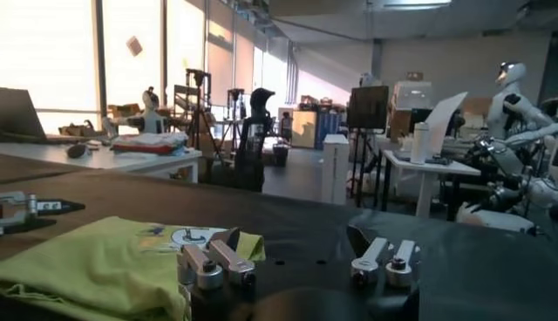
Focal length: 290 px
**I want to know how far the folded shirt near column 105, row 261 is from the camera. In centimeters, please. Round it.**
36

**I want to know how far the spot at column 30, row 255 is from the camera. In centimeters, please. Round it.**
35

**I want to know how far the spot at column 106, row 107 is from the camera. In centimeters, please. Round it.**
413

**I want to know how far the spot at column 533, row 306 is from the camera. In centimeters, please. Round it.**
36

